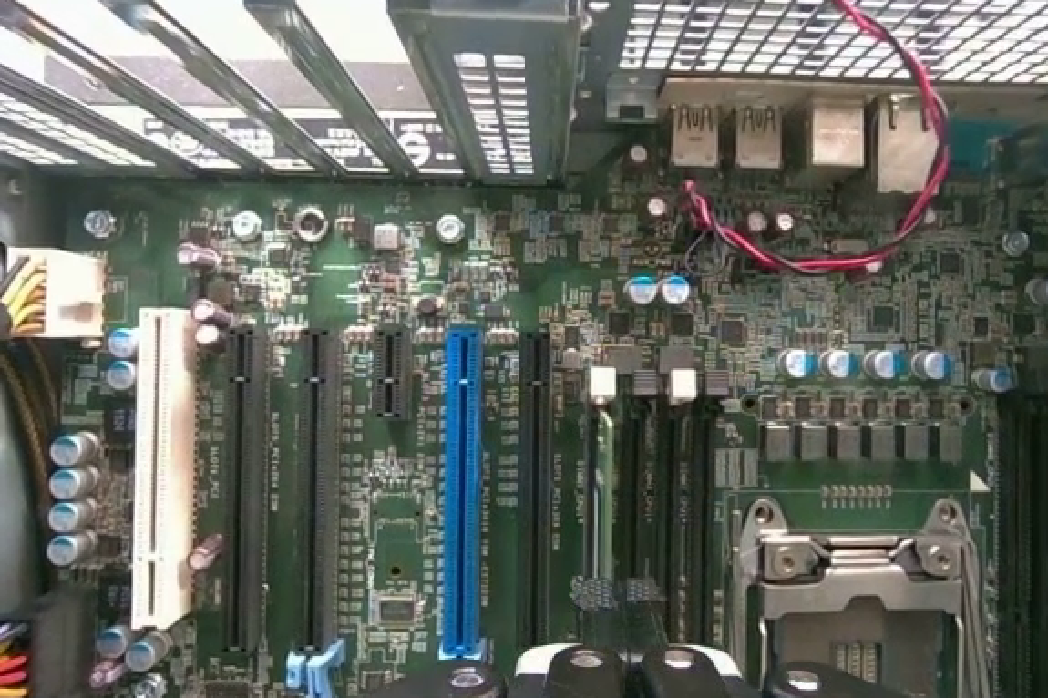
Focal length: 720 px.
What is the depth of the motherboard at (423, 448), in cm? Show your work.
Actual size: about 27.0 cm
Edge pixels: (77, 463), (1002, 424)
Size in pixels = sqrt((1002 - 77)^2 + (463 - 424)^2) = 926 px
Distance from the camera = focal length * actual size / size in pixels = 720 * 27.0 / 926 = 21.0 cm
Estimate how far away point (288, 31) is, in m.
0.111
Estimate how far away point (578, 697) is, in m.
0.087
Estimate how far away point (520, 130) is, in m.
0.159
